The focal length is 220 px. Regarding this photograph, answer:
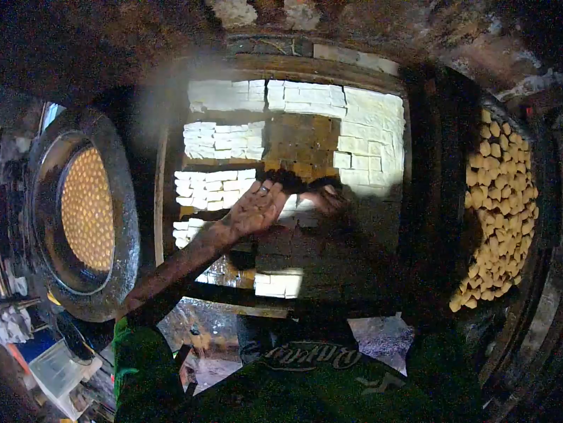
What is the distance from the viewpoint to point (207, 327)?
134.6cm

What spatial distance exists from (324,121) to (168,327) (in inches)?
67.76

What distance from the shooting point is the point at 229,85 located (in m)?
0.43

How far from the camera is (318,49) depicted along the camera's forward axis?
2.083 feet

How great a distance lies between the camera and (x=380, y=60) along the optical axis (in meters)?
0.61

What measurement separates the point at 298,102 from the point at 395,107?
253 millimetres

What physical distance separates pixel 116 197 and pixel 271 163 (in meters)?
0.61

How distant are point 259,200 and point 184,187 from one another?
17.4 centimetres

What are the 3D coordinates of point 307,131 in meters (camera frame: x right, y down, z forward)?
(0.060, -0.180, 0.466)

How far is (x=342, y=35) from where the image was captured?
0.59 metres

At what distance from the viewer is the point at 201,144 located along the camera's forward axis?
0.44 meters

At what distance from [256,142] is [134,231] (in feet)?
1.78

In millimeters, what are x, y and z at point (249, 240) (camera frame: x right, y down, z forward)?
(-68, 61, 456)

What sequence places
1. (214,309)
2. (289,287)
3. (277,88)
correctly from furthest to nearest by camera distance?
1. (214,309)
2. (289,287)
3. (277,88)

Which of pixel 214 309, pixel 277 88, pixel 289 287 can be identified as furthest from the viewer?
pixel 214 309

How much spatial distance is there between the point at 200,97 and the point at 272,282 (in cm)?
46.5

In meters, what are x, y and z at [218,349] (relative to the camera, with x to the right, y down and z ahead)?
(-0.480, 1.067, 1.383)

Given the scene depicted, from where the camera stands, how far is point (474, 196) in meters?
0.35

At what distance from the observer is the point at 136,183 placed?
2.070ft

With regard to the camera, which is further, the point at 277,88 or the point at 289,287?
the point at 289,287

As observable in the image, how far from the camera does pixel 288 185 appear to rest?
1.581ft

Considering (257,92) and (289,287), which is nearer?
(257,92)
